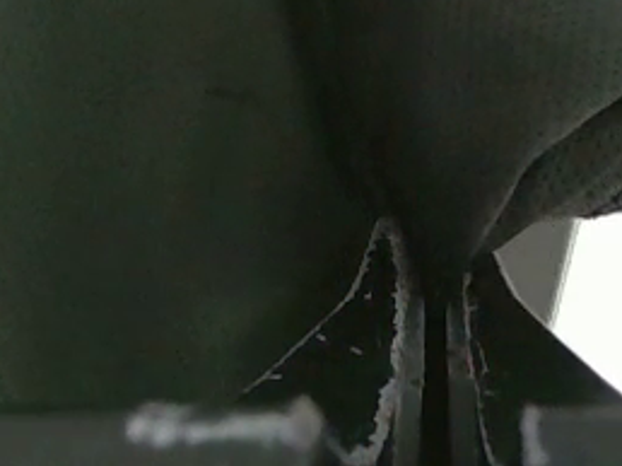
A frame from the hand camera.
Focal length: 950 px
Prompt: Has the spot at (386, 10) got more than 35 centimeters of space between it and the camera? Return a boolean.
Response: False

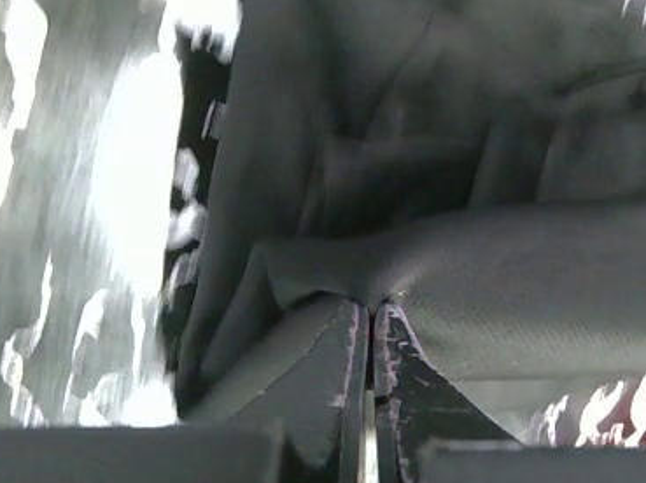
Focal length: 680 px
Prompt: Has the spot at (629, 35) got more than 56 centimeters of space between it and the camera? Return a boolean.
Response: False

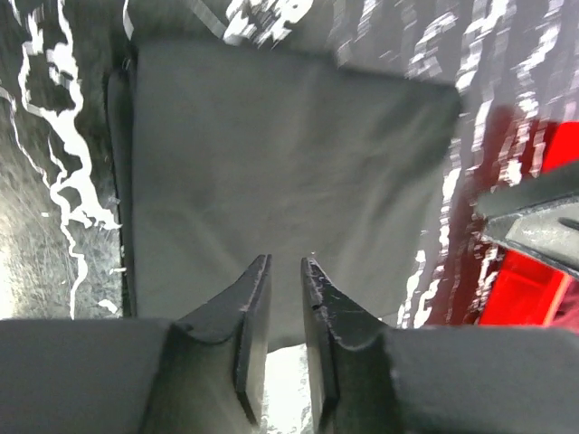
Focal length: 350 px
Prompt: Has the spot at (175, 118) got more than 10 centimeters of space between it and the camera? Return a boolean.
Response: True

